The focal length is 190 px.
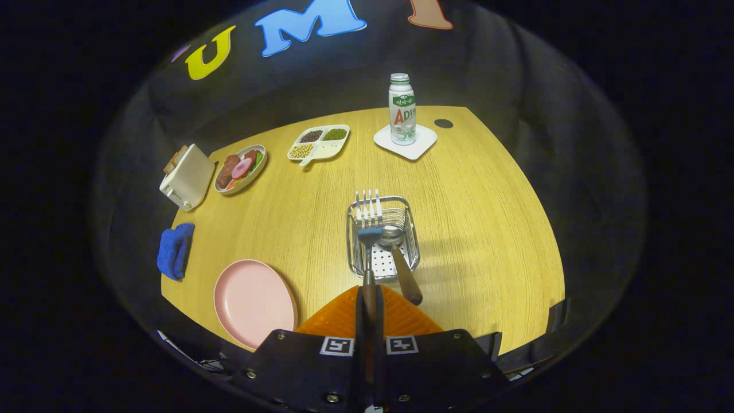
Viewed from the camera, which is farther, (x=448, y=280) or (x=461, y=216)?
(x=461, y=216)

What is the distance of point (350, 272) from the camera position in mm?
273

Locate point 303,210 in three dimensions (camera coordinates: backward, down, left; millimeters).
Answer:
(-357, -9, 135)

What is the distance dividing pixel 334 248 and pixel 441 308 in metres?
0.197

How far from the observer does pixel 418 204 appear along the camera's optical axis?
31.9cm

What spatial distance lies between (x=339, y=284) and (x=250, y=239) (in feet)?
0.736

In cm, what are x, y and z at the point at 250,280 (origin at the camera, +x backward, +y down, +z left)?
(-27.1, 14.0, 22.1)

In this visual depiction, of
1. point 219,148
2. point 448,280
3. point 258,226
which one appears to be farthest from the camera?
point 219,148

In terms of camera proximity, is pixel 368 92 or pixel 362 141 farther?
pixel 368 92

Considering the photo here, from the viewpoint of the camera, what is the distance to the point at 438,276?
9.41 inches

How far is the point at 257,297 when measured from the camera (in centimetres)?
25.6

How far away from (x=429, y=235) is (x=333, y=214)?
6.84 inches

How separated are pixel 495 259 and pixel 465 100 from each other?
629 millimetres

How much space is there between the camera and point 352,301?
113 millimetres

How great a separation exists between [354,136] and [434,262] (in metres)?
0.424

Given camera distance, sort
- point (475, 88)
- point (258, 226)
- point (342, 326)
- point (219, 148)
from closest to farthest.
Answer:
point (342, 326), point (258, 226), point (475, 88), point (219, 148)

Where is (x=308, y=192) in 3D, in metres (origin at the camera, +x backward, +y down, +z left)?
(-0.382, -0.053, 0.135)

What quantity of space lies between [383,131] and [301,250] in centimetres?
38.5

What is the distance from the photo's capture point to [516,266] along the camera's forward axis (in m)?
0.209

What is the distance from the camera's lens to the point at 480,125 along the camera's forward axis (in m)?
0.427

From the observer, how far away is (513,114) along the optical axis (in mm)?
465

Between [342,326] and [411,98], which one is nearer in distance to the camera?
[342,326]

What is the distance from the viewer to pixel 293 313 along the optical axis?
21.7cm
